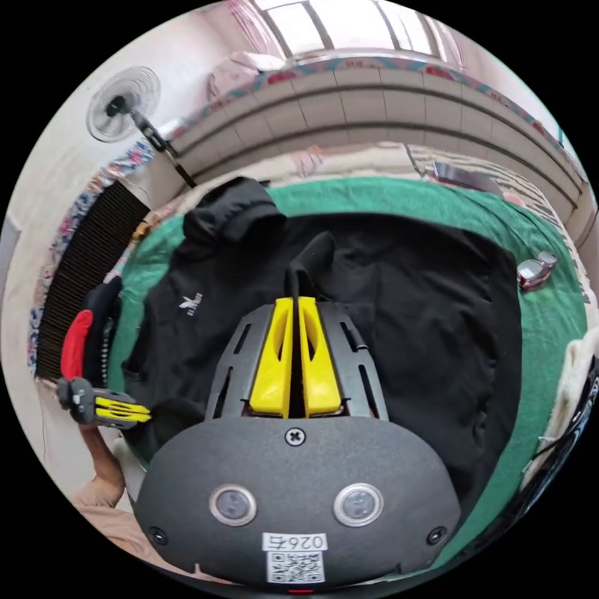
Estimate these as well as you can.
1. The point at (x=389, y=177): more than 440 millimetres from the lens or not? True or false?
false
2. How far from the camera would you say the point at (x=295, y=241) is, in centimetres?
27.2 centimetres
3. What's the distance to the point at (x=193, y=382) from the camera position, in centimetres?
23.5 centimetres
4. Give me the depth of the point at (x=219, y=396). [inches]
2.4 inches
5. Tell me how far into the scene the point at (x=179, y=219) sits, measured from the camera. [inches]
19.5 inches
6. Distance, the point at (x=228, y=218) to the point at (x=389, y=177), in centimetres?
32.6 centimetres
